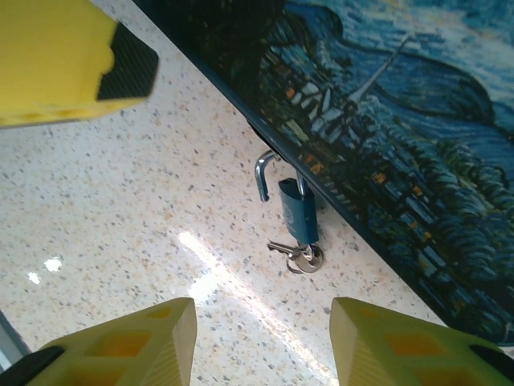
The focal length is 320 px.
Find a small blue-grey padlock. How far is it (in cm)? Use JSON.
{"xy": [299, 207], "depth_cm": 14.5}
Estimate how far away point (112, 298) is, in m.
0.212
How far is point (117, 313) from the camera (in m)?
0.211
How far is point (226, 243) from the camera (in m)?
0.184
